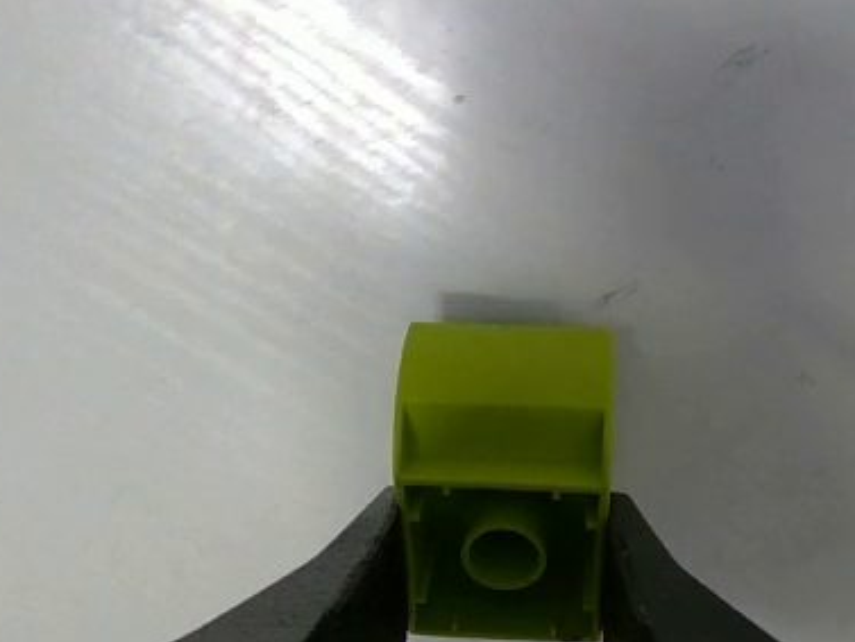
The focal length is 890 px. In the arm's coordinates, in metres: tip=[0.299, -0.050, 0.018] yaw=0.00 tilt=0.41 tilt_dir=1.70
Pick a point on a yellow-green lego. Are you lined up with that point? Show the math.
Yellow-green lego: pixel (500, 477)
Where the gripper would land: (508, 505)
Error right in the image ≈ 0.001 m
Error up in the image ≈ 0.017 m
Image right, in the arm's axes = (cos(yaw), sin(yaw)) = (cos(0.00), sin(0.00)) = (1.000, 0.000)
Image up, in the arm's axes = (-sin(yaw), cos(yaw)) = (0.000, 1.000)
Move = error right * image right + error up * image up = 0.001 * (1.000, 0.000) + 0.017 * (0.000, 1.000) = (0.001, 0.017) m
New position = tip + move = (0.299, -0.050) + (0.001, 0.017) = (0.300, -0.033) m
Length of the move = sqrt(0.001^2 + 0.017^2) = 0.017 m
Lined up (within 0.02 m)? 0.017 < 0.02, so yes
